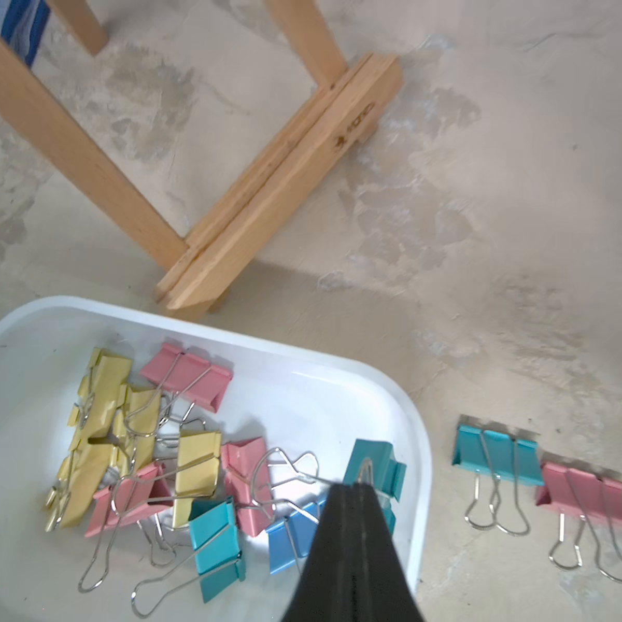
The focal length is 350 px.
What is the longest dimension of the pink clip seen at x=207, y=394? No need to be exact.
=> roughly 5 centimetres
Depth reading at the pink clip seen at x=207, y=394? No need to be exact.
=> roughly 23 centimetres
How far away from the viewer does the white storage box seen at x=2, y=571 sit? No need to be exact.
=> roughly 19 centimetres
